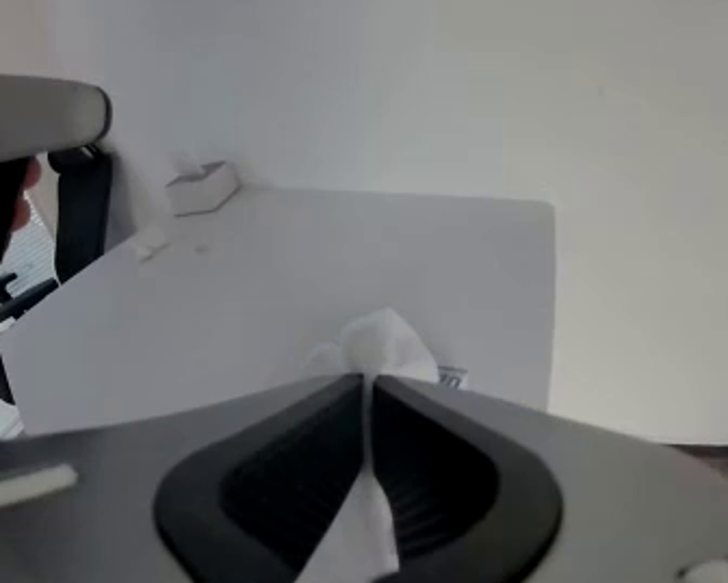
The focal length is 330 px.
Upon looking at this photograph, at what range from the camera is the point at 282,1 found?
36.1 cm

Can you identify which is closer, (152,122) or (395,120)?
(395,120)

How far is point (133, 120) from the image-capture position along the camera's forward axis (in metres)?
0.711

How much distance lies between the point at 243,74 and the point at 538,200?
0.548m

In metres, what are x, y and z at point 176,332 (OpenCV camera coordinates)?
(-0.226, 0.057, 0.373)

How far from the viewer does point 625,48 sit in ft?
0.780

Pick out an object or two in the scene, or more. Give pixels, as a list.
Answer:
- white wet wipe (380, 345)

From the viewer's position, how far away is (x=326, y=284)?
399 mm

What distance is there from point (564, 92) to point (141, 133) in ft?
3.238

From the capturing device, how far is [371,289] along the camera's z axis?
1.242ft

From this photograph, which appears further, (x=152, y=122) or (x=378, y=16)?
(x=152, y=122)

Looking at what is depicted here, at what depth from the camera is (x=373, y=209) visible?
0.516m

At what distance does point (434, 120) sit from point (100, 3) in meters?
0.896

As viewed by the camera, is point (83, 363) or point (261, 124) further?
point (261, 124)

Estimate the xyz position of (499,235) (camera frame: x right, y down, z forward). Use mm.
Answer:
(177, -69, 401)

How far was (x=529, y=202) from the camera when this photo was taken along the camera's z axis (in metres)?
0.437

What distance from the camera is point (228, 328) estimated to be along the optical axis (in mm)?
368

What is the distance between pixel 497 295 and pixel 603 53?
0.310 metres
